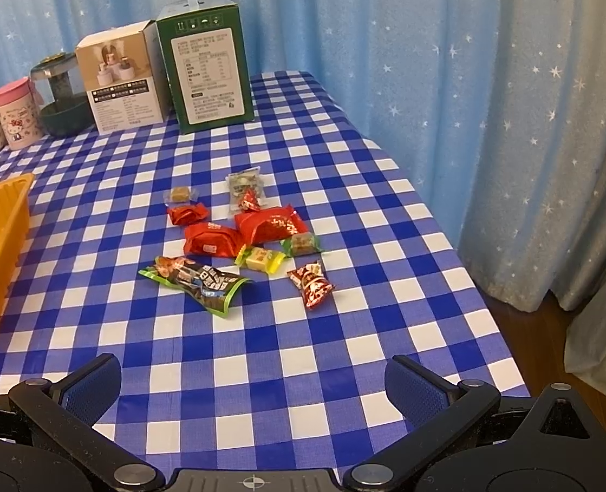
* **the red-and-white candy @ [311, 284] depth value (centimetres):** 36.6
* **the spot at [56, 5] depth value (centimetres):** 75.4
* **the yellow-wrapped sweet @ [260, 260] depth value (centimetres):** 39.9
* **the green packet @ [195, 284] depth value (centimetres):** 37.1
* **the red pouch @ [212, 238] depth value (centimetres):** 41.1
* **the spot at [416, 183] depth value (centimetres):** 108.3
